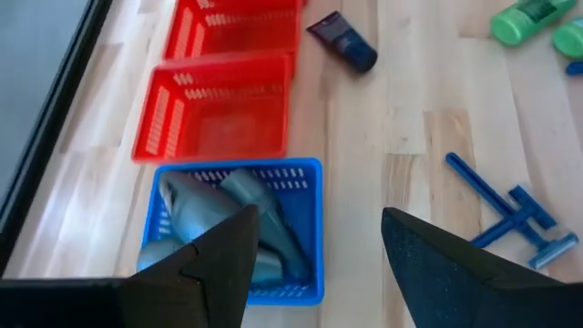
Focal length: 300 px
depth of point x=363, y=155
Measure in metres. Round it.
About 0.33m
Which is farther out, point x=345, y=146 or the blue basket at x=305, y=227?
Point x=345, y=146
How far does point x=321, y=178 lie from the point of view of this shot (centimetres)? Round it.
About 26cm
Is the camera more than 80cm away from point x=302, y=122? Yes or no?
No
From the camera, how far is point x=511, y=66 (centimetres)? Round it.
About 35cm
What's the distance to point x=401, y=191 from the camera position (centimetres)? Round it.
About 31cm
